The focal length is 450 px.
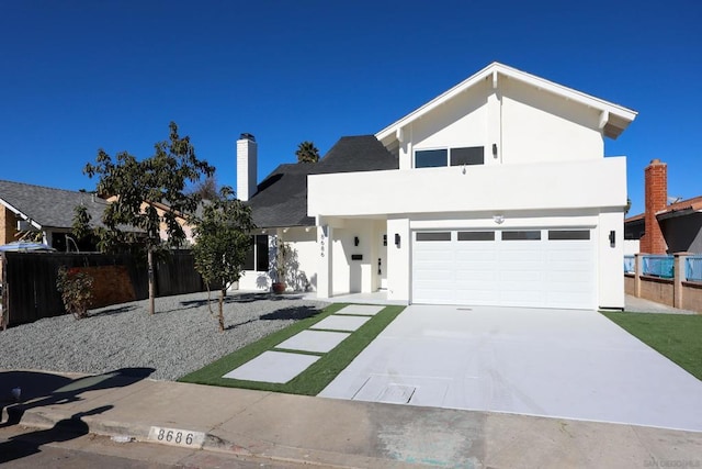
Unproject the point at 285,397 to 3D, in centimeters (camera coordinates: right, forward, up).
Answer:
(-90, 616, -225)

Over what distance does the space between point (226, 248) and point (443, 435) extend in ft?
20.5

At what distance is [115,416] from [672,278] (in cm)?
1478

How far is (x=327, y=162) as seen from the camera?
19.6 metres

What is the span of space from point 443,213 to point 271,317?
5.78 m

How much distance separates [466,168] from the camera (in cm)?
1273

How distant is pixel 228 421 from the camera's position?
5363 mm

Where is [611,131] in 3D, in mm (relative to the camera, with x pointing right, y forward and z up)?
(8238, 14086, 3261)

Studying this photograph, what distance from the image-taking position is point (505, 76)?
1373 centimetres

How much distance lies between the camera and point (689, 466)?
13.6 ft

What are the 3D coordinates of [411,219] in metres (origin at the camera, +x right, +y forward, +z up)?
(1.84, 13.48, 0.46)

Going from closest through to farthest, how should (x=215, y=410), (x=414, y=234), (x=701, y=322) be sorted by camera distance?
(x=215, y=410)
(x=701, y=322)
(x=414, y=234)

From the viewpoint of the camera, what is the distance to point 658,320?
10.8 metres

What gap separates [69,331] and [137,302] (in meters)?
4.00

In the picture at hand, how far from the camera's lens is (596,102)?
41.2 ft

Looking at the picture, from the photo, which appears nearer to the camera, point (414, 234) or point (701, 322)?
point (701, 322)

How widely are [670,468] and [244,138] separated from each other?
19775 millimetres

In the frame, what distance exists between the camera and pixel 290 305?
1316cm

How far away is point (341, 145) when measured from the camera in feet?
68.0

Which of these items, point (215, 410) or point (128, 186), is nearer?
point (215, 410)

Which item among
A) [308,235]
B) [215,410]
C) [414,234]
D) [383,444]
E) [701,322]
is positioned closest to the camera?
[383,444]

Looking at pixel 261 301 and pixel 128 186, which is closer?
pixel 128 186

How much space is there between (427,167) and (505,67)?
3.71 m
